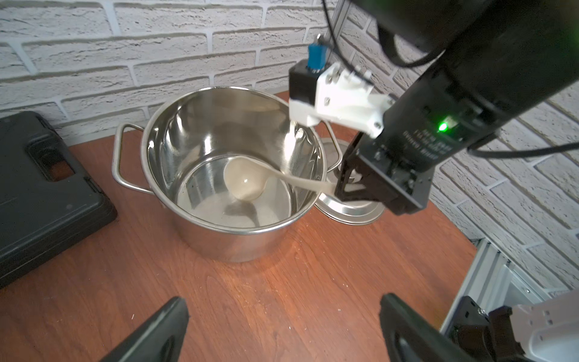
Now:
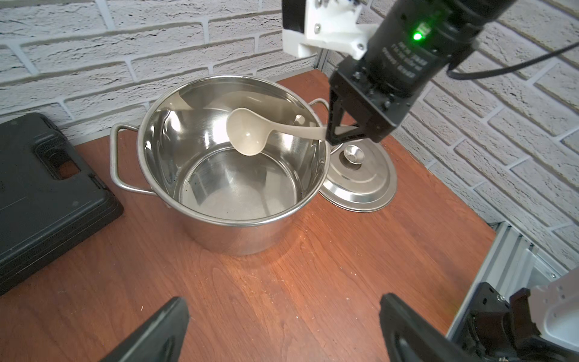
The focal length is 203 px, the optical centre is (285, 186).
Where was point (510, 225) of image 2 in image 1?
[490, 242]
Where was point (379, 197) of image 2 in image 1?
[370, 211]
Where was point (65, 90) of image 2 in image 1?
[63, 91]
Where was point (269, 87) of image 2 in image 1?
[268, 100]
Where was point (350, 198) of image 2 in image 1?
[343, 211]
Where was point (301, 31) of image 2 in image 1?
moved
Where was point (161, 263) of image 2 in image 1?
[154, 271]
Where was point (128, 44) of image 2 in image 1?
[132, 49]
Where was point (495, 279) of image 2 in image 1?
[476, 294]
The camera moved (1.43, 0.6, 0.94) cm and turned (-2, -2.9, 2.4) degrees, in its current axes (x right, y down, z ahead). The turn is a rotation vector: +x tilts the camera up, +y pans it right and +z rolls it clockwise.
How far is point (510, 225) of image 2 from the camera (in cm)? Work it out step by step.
In image 1: (490, 242)
Lens distortion: small
Without the rotation = (490, 242) rotated by (2, 2.9, -2.4) degrees = (512, 228)
Parallax in y = 228 - 225 = 3 px, too small to triangulate
Depth ≈ 53.7 cm
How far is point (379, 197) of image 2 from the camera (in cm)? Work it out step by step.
In image 1: (370, 211)
Lens distortion: small
Without the rotation = (370, 211) rotated by (2, 2.9, -2.4) degrees = (383, 200)
Parallax in x = 383 - 379 = 4 px, too small to triangulate
Depth ≈ 48.5 cm
